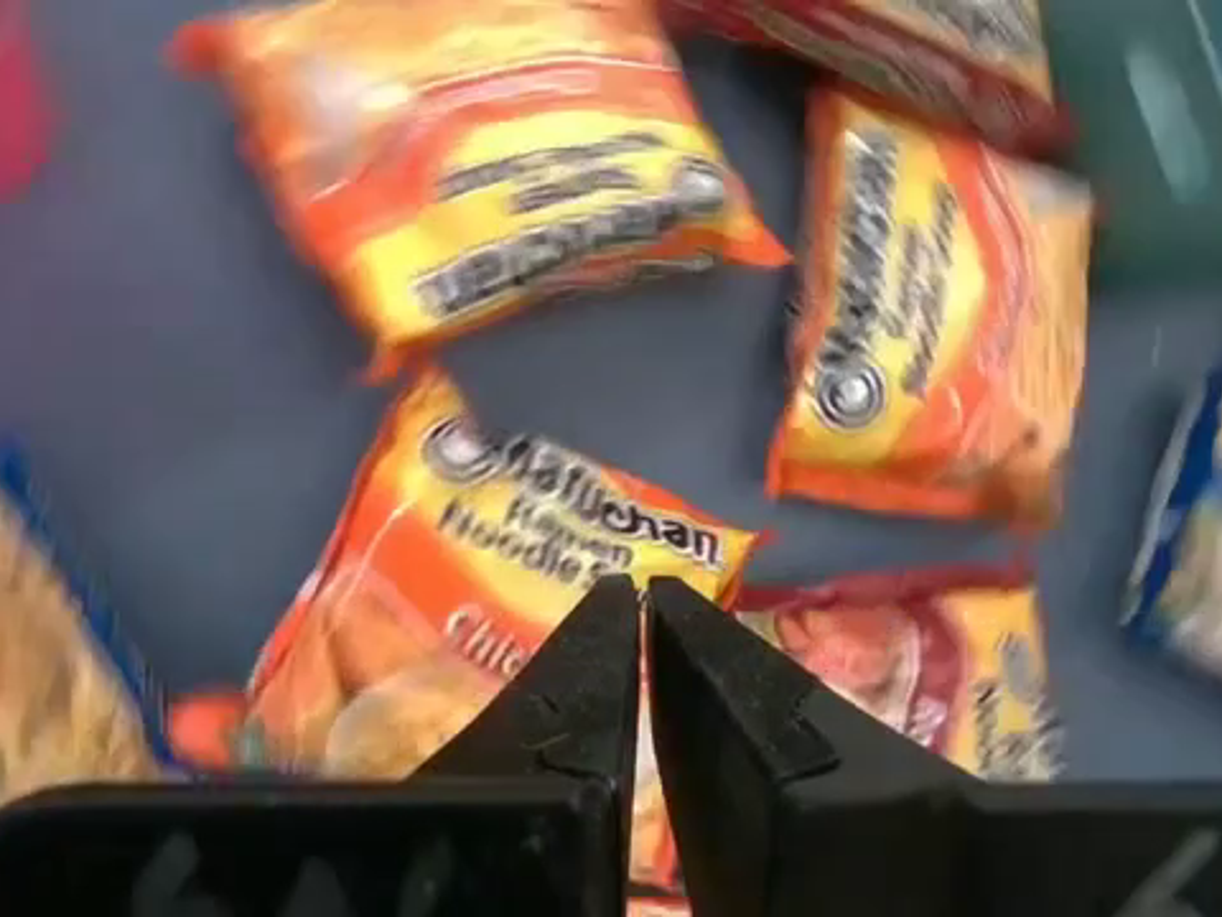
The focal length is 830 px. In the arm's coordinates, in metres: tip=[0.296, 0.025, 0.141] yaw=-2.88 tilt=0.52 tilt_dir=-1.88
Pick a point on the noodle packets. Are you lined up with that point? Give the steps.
Noodle packets: at (507, 566)
Spot straight below the gripper: (484, 576)
Gap right in the picture ≈ 0.006 m
Gap up in the picture ≈ 0.003 m
Picture right, in the arm's axes = (cos(yaw), sin(yaw)) = (cos(-2.88), sin(-2.88)) = (-0.966, -0.259)
Picture up, in the arm's axes = (-sin(yaw), cos(yaw)) = (0.259, -0.966)
Move = gap right * picture right + gap up * picture up = 0.006 * (-0.966, -0.259) + 0.003 * (0.259, -0.966) = (-0.005, -0.004) m
Goal = tip + move = (0.296, 0.025) + (-0.005, -0.004) = (0.291, 0.021) m
Distance to move = sqrt((-0.005)^2 + (-0.004)^2) = 0.006 m
Lined up (within 0.02 m)? 0.006 < 0.02, so yes
